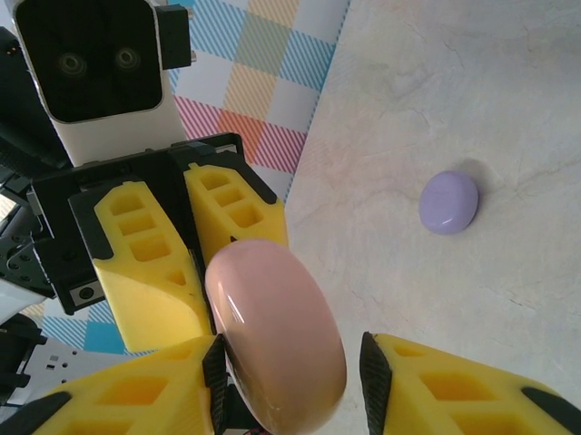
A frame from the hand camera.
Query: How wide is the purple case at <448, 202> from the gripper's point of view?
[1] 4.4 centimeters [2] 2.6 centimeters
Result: 1
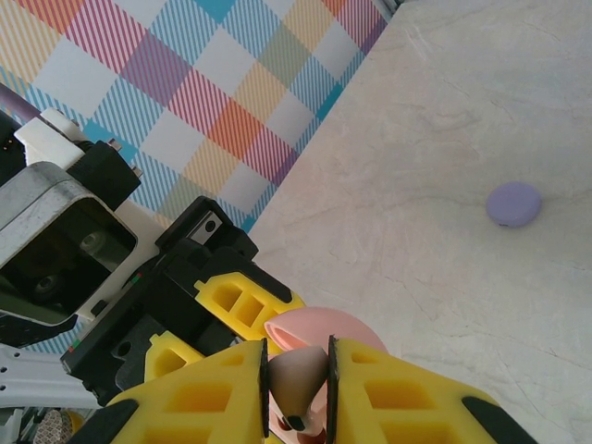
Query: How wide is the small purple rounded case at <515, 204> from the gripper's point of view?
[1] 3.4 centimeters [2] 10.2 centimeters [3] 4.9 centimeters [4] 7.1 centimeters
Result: 3
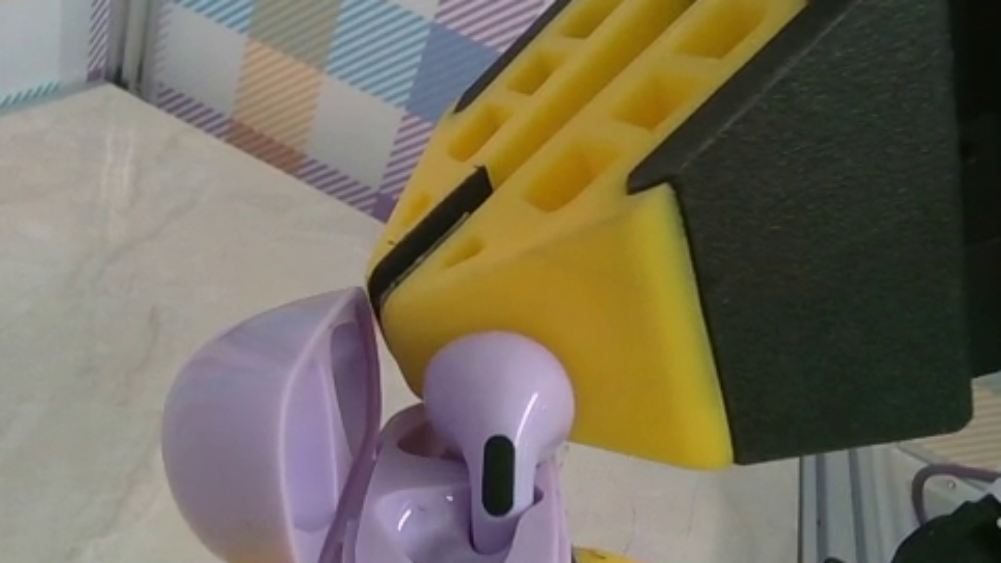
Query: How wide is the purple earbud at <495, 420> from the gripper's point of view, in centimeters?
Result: 1.3 centimeters
